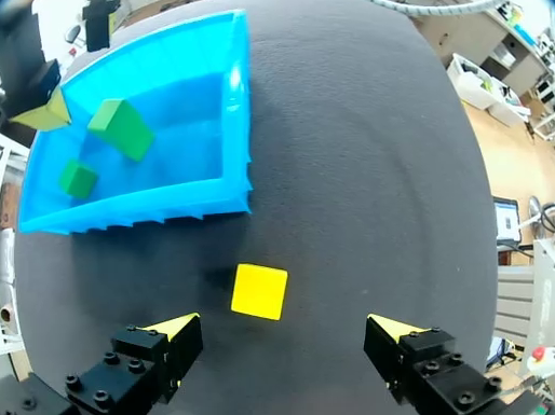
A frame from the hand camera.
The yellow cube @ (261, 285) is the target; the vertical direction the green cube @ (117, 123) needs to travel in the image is down.
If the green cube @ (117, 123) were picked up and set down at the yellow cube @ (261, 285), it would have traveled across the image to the right.
